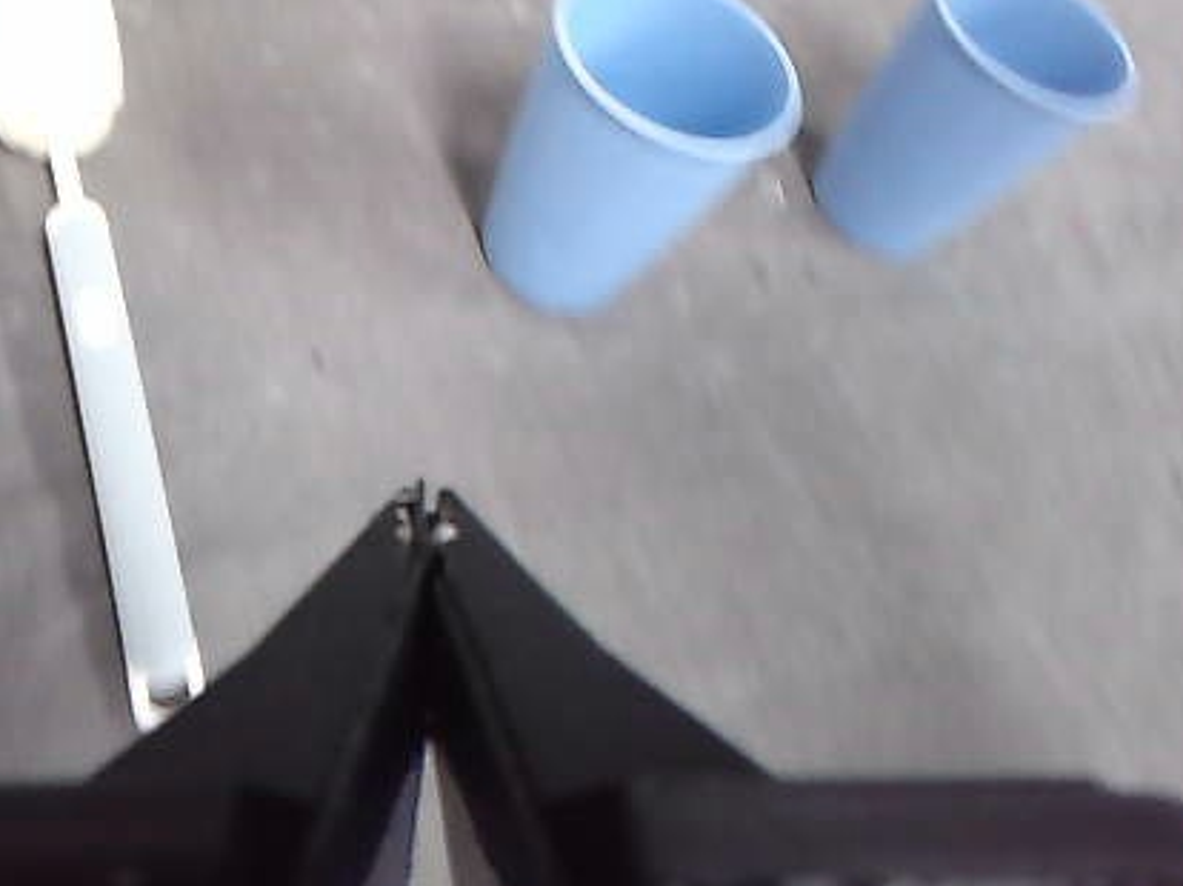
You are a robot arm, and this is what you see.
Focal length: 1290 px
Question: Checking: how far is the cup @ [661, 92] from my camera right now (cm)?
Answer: Roughly 45.2 cm

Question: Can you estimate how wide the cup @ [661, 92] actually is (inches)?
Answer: Roughly 2.9 in

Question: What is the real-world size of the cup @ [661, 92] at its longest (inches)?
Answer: Roughly 4.6 in

